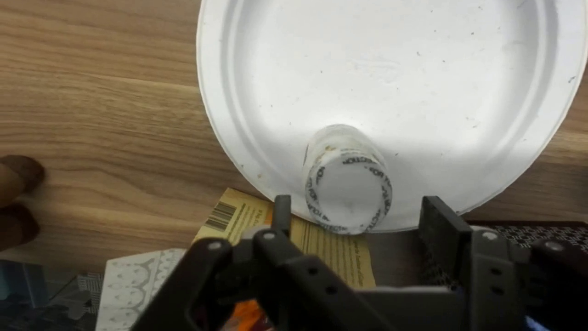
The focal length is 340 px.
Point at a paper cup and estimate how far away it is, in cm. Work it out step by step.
Position in the image: (347, 186)
Opposite edges: (305, 190), (386, 168)
Span in pixels = √((386 - 305)² + (190 - 168)²) = 84 px
True span ≈ 3.8 cm
Depth = focal length × true span / span in pixels = 340 × 3.8 / 84 = 15.4 cm
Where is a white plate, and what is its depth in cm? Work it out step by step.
Position in the image: (448, 75)
Opposite edges: (208, 115), (564, 115)
Span in pixels = 564 - 208 = 356 px
True span ≈ 21.1 cm
Depth = focal length × true span / span in pixels = 340 × 21.1 / 356 = 20.2 cm
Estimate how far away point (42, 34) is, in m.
0.226
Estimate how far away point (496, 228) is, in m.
0.229
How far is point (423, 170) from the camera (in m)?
0.232
